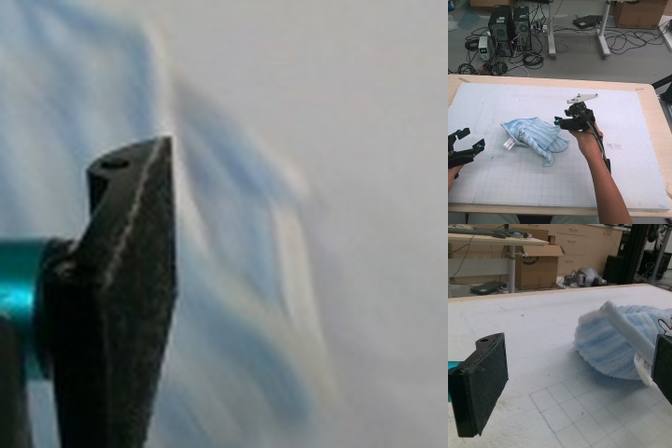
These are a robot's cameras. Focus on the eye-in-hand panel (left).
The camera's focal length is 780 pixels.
At what distance from the camera does the spot at pixel (209,224) appear? (Unit: millimeters) Roughly is fine. 216 mm.
Give an estimate of the distance between the spot at pixel (209,224) and the spot at pixel (159,73). (Unit: millimeters) Roughly is fine. 58 mm.
How far is the spot at pixel (367,120) from where the picture was taken? (Unit: millimeters) Roughly is fine. 228 mm.
What's the z-distance of the spot at pixel (159,73) from the camera? (Unit: millimeters) Roughly is fine. 245 mm.
How much farther from the camera is the spot at pixel (317,184) than the spot at pixel (116,403)? (Unit: millimeters) Roughly is fine. 144 mm.
how far between the spot at pixel (313,141) and the spot at pixel (317,184)
(Unit: millimeters) Roughly is fine. 15 mm.
